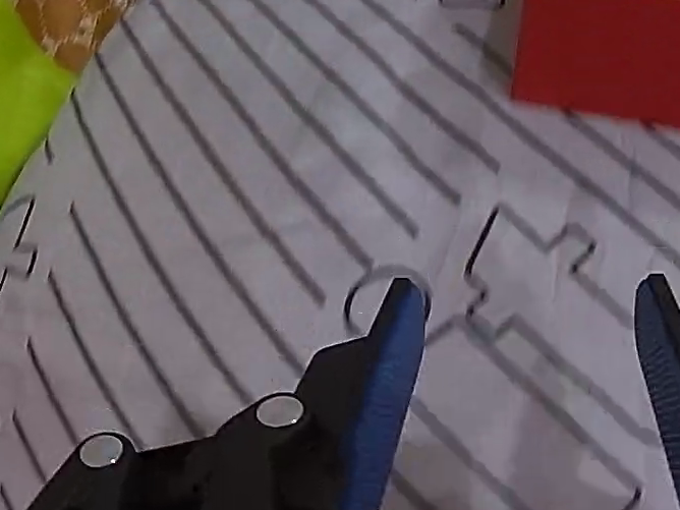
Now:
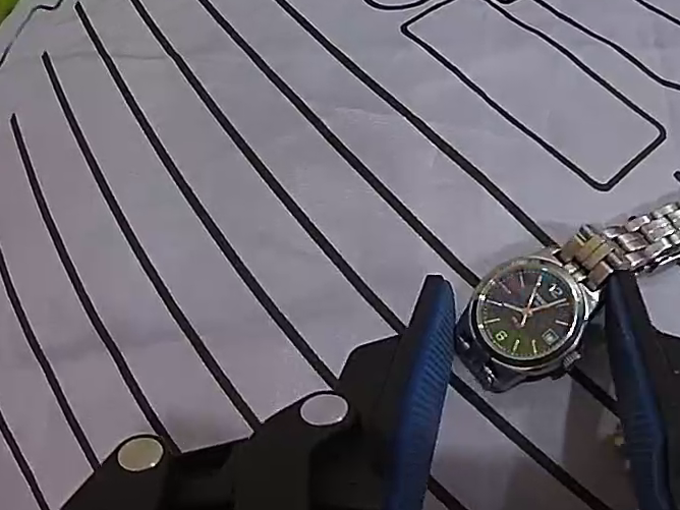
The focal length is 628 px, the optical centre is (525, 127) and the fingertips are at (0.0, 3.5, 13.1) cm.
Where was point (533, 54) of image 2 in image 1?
[520, 408]
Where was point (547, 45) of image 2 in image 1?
[534, 400]
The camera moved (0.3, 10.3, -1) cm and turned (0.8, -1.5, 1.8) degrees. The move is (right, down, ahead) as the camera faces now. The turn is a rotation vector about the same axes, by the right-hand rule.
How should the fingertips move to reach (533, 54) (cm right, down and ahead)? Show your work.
Same point in image 1: (520, 408)
Lens distortion: large, but it mostly cancels out here
Corrected for the turn = (520, 408) rotated by (-0.8, 1.5, -1.8) degrees = (545, 418)
Shift in y = 418 − 54 = 364 px
Pixels from centre = 418 − 127 = 291 px
Depth = (focal length × move down − pixels from centre × move ahead) / shift = (628 × 10.3 − 291 × (-1)) / 364 = (6468.4 − (-291)) / 364 = 6759.4 / 364 = 18.6 cm
Right of the camera = (x − centre x) × depth / focal length = (533 − 525) × 18.6 / 628 = 0.2 cm
Down from the camera = (y − centre y) × depth / focal length = (54 − 127) × 18.6 / 628 = -2.2 cm
Offset = (right, down, depth) − fingertips = (0.2, -2.2, 18.6) − (0.0, 3.5, 13.1) = (0.2, -5.7, 5.5) cm
Would the fingertips close on that exact spot? no
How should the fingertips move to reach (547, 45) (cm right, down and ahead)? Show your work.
Same point in image 1: (534, 400)
Lens distortion: large, but it mostly cancels out here
Corrected for the turn = (534, 400) rotated by (-0.8, 1.5, -1.8) degrees = (559, 410)
Shift in y = 410 − 45 = 365 px
Pixels from centre = 410 − 127 = 283 px
Depth = (focal length × move down − pixels from centre × move ahead) / shift = (628 × 10.3 − 283 × (-1)) / 365 = (6468.4 − (-283)) / 365 = 6751.4 / 365 = 18.5 cm
Right of the camera = (x − centre x) × depth / focal length = (547 − 525) × 18.5 / 628 = 0.6 cm
Down from the camera = (y − centre y) × depth / focal length = (45 − 127) × 18.5 / 628 = -2.4 cm
Offset = (right, down, depth) − fingertips = (0.6, -2.4, 18.5) − (0.0, 3.5, 13.1) = (0.6, -5.9, 5.4) cm
Would the fingertips close on that exact spot? no
